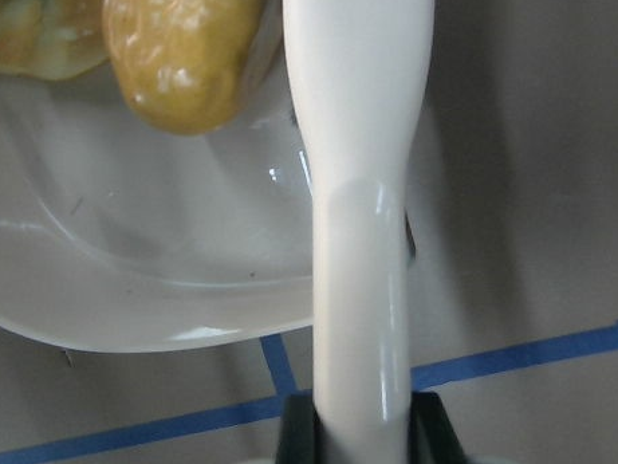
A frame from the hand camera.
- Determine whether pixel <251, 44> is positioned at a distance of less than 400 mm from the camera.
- Yes.
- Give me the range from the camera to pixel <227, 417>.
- 287 mm.
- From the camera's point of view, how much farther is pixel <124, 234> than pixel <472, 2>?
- 49 mm.
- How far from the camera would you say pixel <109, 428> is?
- 302 mm.
